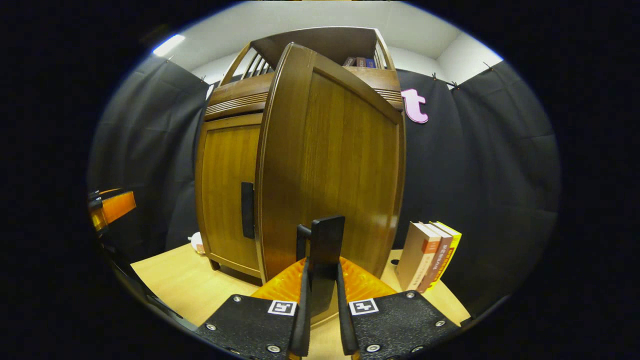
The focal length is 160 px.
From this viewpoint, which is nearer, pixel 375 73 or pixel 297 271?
pixel 297 271

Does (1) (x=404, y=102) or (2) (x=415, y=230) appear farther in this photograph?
(1) (x=404, y=102)

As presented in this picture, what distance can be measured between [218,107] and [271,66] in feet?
1.957

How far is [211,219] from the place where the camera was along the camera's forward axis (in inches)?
15.17

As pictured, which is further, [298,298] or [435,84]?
[435,84]

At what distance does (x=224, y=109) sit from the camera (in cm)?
34.0

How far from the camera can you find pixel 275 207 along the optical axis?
0.453 ft

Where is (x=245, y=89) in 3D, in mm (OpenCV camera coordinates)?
(-209, -294, 331)

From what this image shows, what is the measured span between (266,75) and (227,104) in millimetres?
144

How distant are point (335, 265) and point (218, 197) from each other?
1.271 ft

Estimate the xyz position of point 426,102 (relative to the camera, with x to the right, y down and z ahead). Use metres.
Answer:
(0.685, -0.603, 0.742)

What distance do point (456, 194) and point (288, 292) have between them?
3.449 ft

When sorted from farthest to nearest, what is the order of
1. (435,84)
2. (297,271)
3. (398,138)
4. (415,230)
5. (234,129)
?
(435,84) → (415,230) → (234,129) → (398,138) → (297,271)

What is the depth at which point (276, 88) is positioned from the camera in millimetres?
118

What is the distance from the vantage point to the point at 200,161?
0.376 metres

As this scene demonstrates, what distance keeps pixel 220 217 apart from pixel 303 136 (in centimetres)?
38.7

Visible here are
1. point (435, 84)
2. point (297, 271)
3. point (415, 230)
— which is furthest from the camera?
point (435, 84)

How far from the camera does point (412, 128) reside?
2.526ft

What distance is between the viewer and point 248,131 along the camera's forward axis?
1.125 ft

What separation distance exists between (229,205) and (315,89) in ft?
1.213

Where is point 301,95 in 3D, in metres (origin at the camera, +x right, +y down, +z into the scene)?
(-0.020, -0.102, 0.139)

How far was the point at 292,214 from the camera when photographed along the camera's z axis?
149mm

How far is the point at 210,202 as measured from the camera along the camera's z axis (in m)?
0.381
